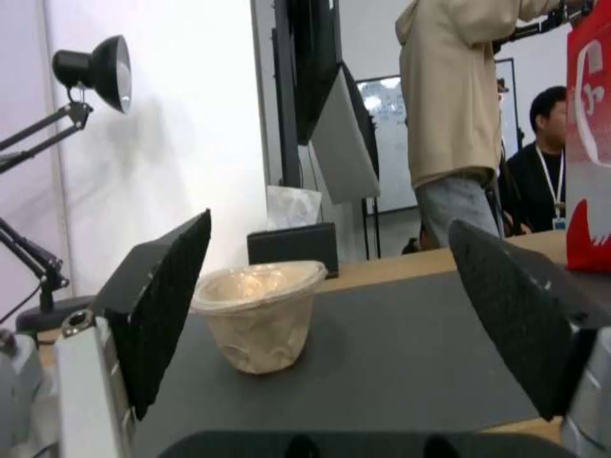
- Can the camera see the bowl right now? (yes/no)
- Yes.
